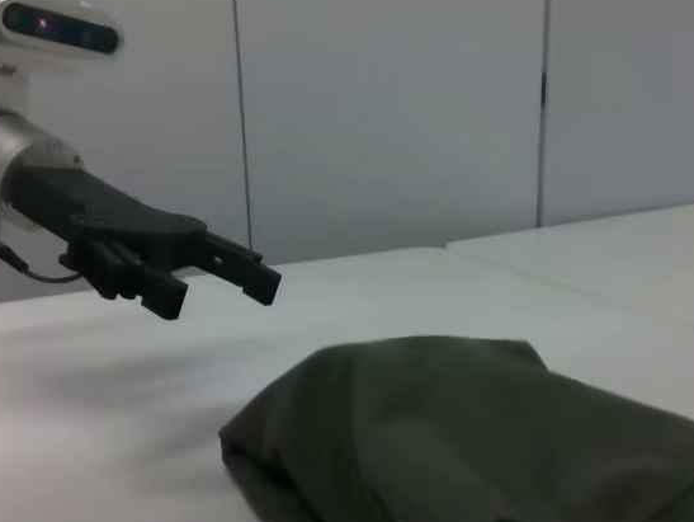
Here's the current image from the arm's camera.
Pixel (527, 52) is how far from the camera? Reply in plain English. Around 1000 millimeters.
Pixel (656, 353) is how far from the camera? Reply in plain English. Around 569 millimeters.
Pixel (274, 320) is how far from the camera? Reply in plain English. Around 676 millimeters.
Pixel (494, 227) is how far from the camera? Reply in plain English. Around 1059 millimeters.
Pixel (615, 274) is how far from the camera? Reply in plain English. Around 796 millimeters.
